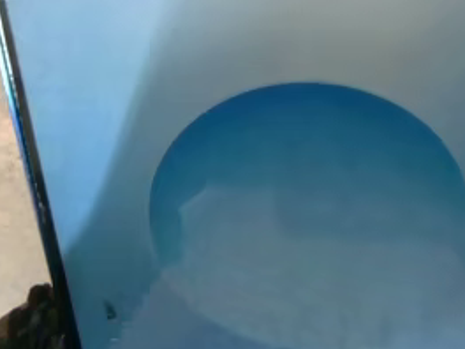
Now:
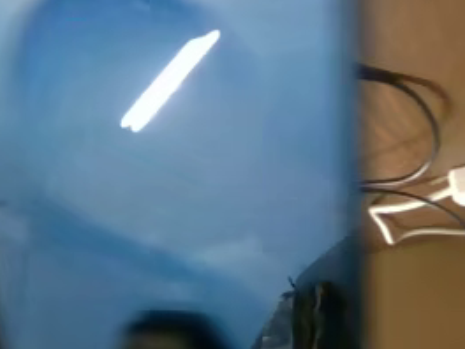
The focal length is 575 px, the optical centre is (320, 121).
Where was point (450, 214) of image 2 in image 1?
out of view
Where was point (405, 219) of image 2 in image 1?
out of view
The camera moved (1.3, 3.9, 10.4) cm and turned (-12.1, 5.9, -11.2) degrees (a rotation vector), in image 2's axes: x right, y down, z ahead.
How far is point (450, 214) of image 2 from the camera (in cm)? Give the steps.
Match in image 1: out of view, so can't triangulate
Depth by eye ≈ 71.0 cm
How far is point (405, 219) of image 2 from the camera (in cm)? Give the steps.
Match in image 1: out of view, so can't triangulate
Depth by eye ≈ 70.2 cm
